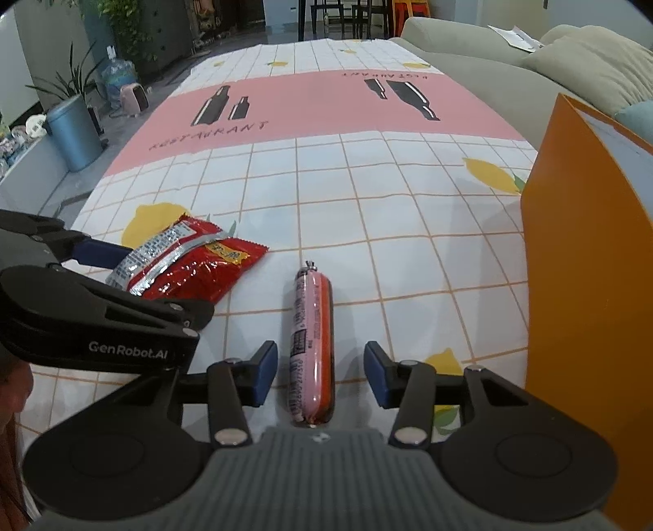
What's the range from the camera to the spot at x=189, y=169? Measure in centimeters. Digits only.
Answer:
28.4
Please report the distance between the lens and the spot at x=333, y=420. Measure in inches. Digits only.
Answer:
5.6
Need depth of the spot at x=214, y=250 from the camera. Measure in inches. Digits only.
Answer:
7.4
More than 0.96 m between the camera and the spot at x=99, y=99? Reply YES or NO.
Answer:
YES
